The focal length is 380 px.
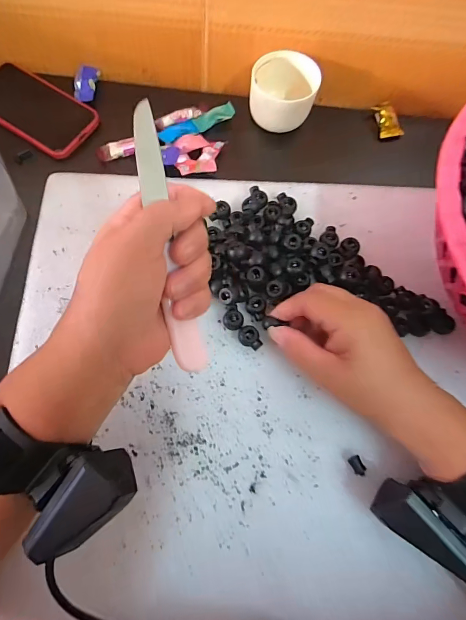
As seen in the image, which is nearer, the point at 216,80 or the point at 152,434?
the point at 152,434

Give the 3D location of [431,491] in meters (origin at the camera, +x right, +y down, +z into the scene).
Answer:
(0.135, 0.125, 0.271)

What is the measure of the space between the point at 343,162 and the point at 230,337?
0.831ft

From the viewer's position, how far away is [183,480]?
0.958 feet

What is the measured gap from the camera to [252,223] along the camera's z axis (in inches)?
13.92

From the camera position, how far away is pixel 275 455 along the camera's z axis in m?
0.304

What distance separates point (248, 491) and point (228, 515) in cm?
2.3

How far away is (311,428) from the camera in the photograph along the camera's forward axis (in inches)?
12.35

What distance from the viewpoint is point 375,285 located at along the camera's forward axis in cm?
34.6

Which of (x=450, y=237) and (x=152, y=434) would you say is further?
(x=152, y=434)

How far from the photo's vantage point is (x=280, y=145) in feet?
1.399

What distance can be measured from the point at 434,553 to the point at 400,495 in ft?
0.138

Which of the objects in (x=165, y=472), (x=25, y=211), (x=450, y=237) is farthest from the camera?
(x=25, y=211)

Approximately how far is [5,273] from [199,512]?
26.9 centimetres

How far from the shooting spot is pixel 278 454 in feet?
1.001

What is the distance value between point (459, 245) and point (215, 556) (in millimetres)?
277

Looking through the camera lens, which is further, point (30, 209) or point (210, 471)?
point (30, 209)

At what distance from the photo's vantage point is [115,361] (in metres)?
0.205

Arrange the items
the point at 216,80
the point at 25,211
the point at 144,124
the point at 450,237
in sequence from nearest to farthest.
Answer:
1. the point at 144,124
2. the point at 450,237
3. the point at 25,211
4. the point at 216,80

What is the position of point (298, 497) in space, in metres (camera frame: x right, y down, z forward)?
(0.049, 0.145, 0.296)

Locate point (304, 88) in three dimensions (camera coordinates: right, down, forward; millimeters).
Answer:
(77, -243, 420)

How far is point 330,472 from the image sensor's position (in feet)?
1.001

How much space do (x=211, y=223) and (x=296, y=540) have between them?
0.904 ft
